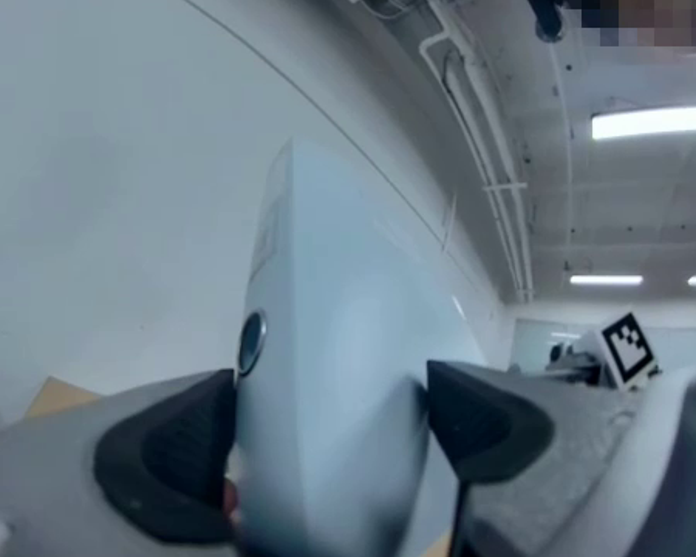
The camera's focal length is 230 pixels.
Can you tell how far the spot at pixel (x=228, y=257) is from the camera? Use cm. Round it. roughly 72 cm
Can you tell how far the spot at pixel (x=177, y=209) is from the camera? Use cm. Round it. roughly 59 cm
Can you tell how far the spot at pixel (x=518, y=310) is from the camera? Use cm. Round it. roughly 433 cm
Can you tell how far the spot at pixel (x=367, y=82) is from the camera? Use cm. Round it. roughly 121 cm
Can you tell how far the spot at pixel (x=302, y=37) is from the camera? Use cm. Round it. roughly 84 cm
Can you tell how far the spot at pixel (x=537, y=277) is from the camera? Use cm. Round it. roughly 430 cm
